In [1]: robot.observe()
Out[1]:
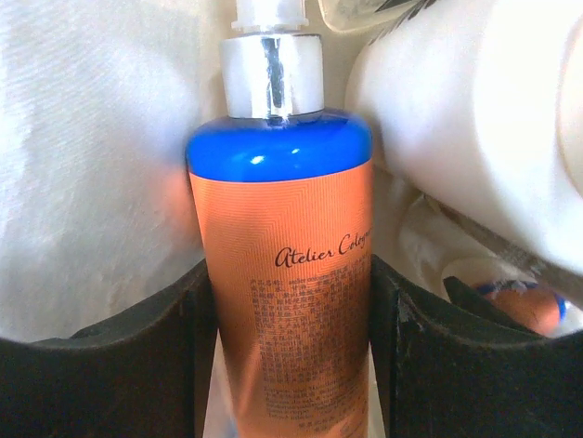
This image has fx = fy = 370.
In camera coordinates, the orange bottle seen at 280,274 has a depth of 9.7 centimeters.
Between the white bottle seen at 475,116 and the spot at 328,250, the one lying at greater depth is the spot at 328,250.
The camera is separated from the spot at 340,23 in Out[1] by 14.7 centimeters.
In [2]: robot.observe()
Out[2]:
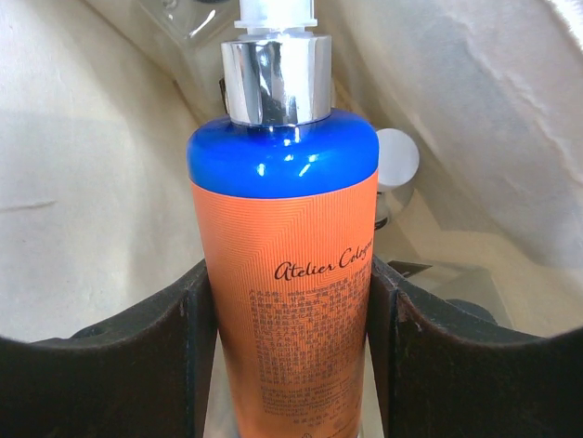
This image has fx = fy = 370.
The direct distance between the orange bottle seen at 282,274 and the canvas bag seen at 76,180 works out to 12.3 centimeters.
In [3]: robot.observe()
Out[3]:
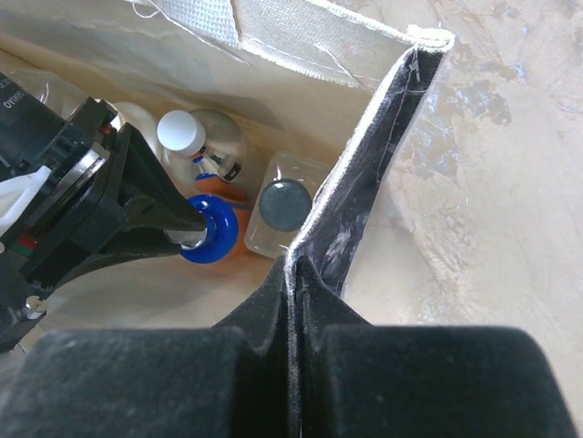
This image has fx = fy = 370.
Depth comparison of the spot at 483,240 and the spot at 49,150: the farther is the spot at 483,240.
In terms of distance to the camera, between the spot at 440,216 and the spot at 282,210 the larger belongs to the spot at 440,216.
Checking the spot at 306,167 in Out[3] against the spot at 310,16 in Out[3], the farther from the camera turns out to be the spot at 306,167 in Out[3].
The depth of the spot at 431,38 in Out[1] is 8.2 centimeters.
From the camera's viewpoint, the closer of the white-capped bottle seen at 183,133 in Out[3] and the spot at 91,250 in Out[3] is the spot at 91,250 in Out[3].
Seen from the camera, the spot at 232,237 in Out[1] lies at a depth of 9.7 centimeters.
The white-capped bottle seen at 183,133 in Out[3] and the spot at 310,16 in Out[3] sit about 16.5 centimeters from each other.
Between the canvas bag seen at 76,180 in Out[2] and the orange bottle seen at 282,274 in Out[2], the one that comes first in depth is the orange bottle.
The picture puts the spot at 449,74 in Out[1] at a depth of 7.3 centimeters.
